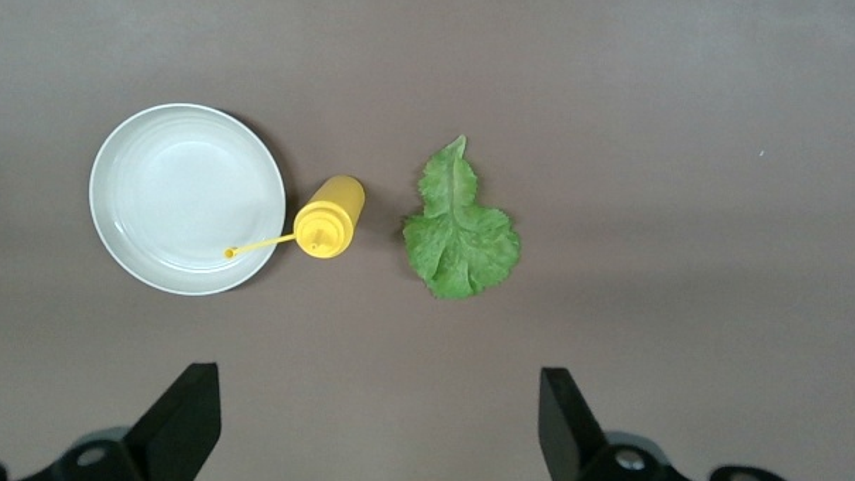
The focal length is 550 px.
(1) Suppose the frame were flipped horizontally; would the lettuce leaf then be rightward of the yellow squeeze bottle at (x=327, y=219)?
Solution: no
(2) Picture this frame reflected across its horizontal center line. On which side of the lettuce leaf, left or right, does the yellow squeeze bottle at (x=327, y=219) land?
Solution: left
